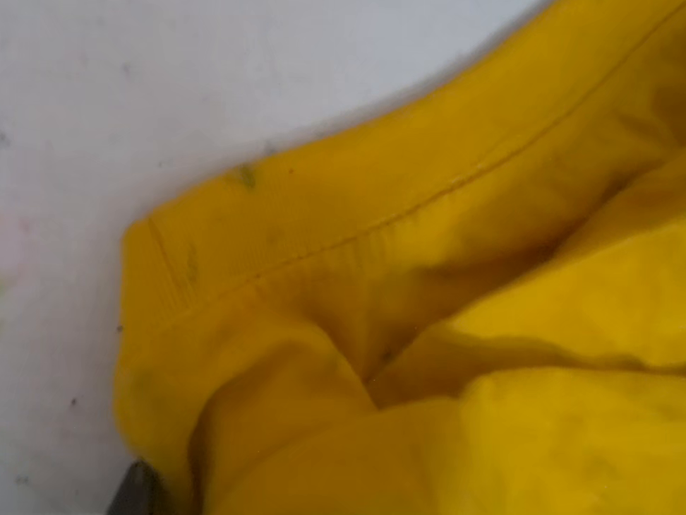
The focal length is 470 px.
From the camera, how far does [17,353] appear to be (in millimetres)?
79

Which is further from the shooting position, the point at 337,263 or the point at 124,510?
the point at 337,263

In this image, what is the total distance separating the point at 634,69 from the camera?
0.132 metres

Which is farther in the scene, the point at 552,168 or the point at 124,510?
the point at 552,168

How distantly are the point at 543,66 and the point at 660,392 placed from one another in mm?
79

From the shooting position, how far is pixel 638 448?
0.479 ft

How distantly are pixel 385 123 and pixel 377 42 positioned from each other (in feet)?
0.053

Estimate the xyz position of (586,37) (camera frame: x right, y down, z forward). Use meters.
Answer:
(0.053, -0.048, 0.126)

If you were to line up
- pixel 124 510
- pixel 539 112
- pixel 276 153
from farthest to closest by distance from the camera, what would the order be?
pixel 539 112, pixel 276 153, pixel 124 510

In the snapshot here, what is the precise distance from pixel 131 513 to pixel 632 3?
14.7 cm

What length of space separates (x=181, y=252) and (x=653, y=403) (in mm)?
121

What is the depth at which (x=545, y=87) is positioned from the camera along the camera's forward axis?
123mm

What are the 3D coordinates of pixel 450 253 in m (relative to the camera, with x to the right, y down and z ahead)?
(0.022, -0.001, 0.116)

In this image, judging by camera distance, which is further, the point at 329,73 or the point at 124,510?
the point at 329,73

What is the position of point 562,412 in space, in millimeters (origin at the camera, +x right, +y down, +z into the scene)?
(47, 32, 130)

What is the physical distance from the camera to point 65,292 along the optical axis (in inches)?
3.20

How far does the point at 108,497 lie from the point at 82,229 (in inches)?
2.02

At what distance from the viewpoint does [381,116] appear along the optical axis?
0.350 ft

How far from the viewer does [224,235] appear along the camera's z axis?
9.2 centimetres

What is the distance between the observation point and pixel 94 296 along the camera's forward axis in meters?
0.084

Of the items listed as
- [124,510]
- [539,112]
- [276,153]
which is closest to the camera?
[124,510]

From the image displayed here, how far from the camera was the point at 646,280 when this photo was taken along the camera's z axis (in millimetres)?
131
